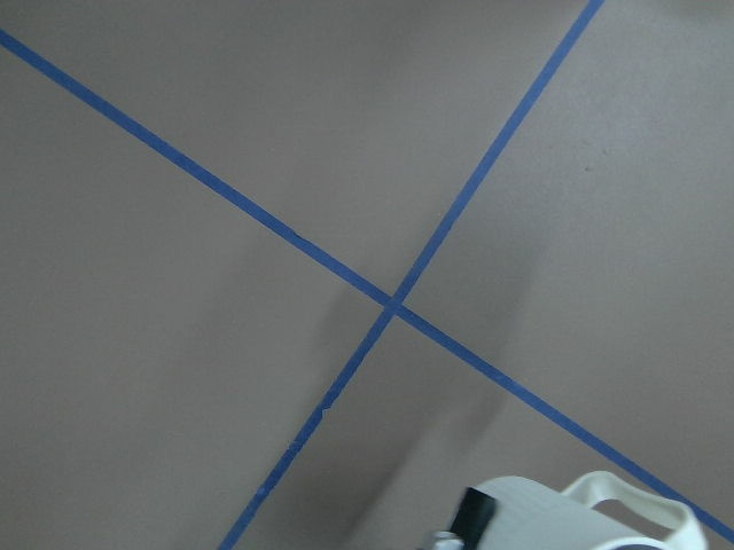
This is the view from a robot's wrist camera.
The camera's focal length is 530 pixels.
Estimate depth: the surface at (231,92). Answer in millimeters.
419

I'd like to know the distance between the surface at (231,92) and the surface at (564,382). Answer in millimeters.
362

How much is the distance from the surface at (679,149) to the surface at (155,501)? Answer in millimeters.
522

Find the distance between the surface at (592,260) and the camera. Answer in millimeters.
450

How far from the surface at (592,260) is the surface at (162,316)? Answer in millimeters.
355

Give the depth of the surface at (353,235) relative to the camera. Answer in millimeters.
432

